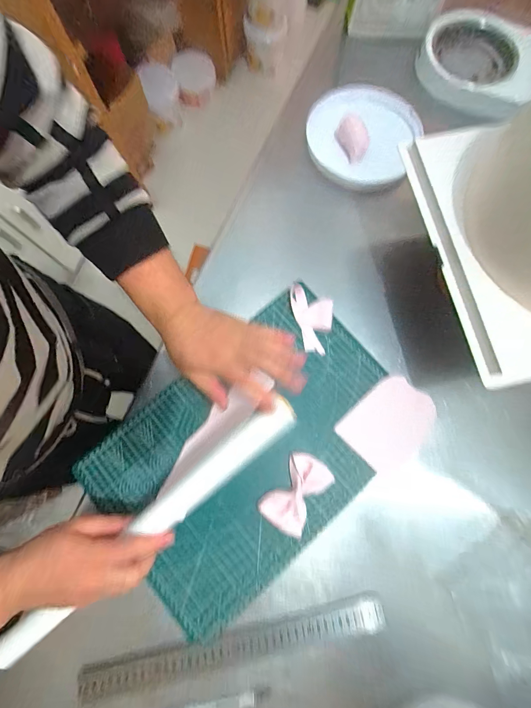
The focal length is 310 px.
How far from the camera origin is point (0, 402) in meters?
0.23

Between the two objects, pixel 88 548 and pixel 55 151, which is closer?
pixel 55 151

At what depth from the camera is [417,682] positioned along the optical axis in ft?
1.29

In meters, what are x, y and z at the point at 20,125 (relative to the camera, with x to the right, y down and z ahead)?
(-0.176, -0.165, 0.224)

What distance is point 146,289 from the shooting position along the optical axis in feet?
1.06

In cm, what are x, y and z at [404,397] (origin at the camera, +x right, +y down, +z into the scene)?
(21.3, 6.6, 47.9)

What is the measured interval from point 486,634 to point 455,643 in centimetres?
3.9

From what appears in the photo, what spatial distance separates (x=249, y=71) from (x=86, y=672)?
79.24 inches

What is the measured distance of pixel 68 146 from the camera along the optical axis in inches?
9.78

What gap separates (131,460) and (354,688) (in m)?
0.42

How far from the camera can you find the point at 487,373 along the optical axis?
35.4 centimetres

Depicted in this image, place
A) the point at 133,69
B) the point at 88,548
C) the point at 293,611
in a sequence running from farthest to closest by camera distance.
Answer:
the point at 133,69, the point at 293,611, the point at 88,548

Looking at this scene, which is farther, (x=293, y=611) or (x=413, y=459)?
(x=413, y=459)

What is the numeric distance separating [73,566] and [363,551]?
0.37 meters

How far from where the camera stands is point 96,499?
440mm

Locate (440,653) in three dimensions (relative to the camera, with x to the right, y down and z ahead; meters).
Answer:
(0.217, 0.371, 0.387)

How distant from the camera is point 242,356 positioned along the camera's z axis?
0.32 metres

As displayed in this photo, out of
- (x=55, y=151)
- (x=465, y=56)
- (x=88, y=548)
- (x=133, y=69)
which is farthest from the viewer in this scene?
(x=133, y=69)

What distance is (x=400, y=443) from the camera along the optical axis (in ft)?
1.59

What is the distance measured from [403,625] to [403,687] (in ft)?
0.23

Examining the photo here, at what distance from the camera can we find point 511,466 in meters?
0.44

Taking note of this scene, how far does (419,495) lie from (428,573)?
0.10 m

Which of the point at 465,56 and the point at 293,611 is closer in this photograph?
the point at 293,611
